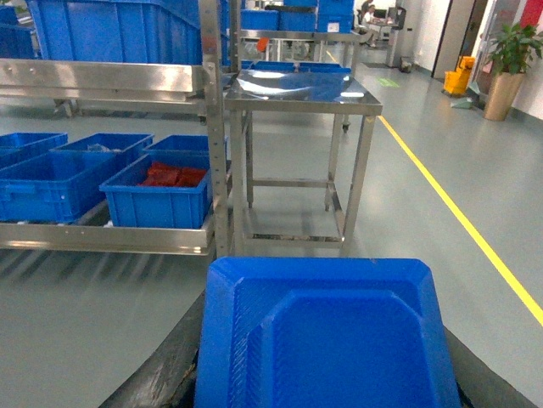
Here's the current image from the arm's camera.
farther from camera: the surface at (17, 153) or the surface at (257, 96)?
the surface at (17, 153)
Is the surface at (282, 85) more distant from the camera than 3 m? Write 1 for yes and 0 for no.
0
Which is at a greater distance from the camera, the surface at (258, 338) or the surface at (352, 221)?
the surface at (352, 221)
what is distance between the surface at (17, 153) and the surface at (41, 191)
about 0.54 m
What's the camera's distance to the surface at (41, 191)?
about 1.23 m
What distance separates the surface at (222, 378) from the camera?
about 0.06 m
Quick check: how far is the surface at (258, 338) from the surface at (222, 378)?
about 0.01 m
